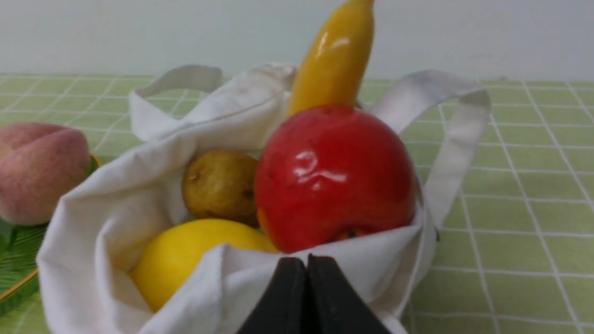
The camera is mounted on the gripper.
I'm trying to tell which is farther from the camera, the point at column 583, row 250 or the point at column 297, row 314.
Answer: the point at column 583, row 250
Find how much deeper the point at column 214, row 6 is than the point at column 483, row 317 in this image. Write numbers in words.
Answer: twenty-four centimetres
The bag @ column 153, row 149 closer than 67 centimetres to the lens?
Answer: yes
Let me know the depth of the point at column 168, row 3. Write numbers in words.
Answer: fifty-five centimetres
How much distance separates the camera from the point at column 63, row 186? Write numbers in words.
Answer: thirty-four centimetres
